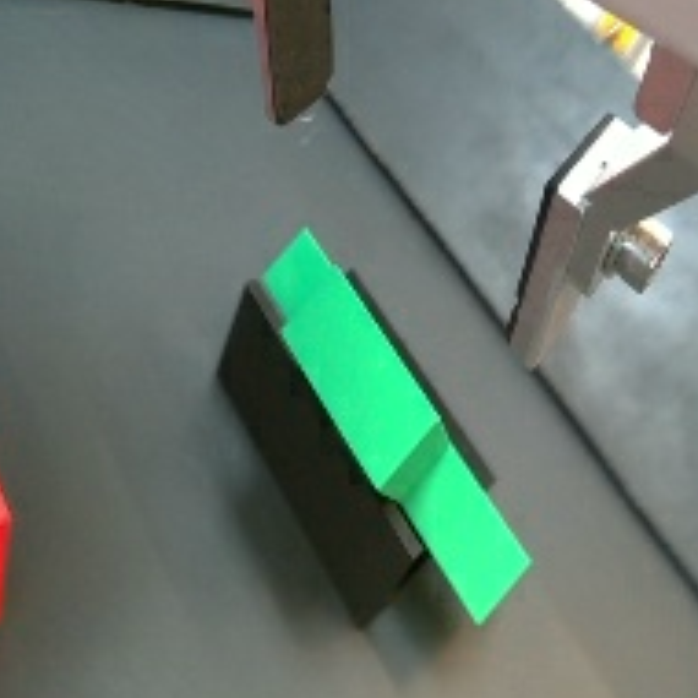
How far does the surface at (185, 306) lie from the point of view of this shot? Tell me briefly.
The distance between the lens and the surface at (185, 306) is 12.3 inches.
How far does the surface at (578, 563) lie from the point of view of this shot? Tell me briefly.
The distance between the lens and the surface at (578, 563) is 13.7 inches.
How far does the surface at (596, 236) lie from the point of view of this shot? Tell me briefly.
The distance between the lens and the surface at (596, 236) is 4.0 inches.
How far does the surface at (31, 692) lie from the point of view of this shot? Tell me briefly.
The distance between the lens and the surface at (31, 692) is 7.6 inches.
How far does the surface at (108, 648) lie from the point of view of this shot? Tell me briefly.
The distance between the lens and the surface at (108, 648) is 8.3 inches.
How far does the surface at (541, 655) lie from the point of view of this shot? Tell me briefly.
The distance between the lens and the surface at (541, 655) is 11.7 inches.
